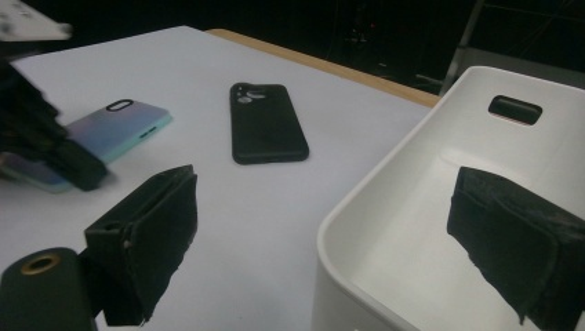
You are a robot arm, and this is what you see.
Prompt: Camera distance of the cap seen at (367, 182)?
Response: The camera can't see the cap from here.

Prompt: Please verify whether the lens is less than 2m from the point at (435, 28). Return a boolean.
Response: true

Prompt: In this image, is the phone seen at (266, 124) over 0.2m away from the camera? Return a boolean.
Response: true

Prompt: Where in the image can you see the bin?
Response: (427, 207)

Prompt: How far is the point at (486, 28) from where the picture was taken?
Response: 1.475m

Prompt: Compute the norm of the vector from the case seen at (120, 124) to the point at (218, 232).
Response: 0.196m

